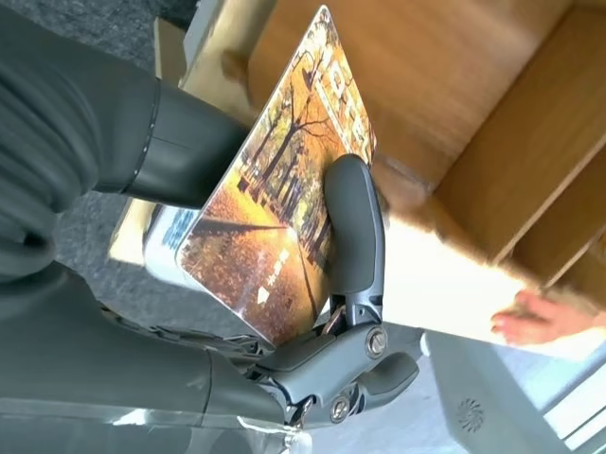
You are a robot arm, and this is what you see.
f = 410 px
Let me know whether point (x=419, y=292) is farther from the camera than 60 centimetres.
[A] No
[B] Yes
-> [A] No
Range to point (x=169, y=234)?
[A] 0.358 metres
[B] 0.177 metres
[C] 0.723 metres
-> [B] 0.177 metres
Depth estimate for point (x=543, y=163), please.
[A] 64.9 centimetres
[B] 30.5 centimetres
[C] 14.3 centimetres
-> [C] 14.3 centimetres
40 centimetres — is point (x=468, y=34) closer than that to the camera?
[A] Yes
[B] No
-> [A] Yes
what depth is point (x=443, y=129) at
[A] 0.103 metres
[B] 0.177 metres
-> [B] 0.177 metres
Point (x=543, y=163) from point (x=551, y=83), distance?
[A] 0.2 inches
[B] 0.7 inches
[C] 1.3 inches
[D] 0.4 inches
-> [C] 1.3 inches
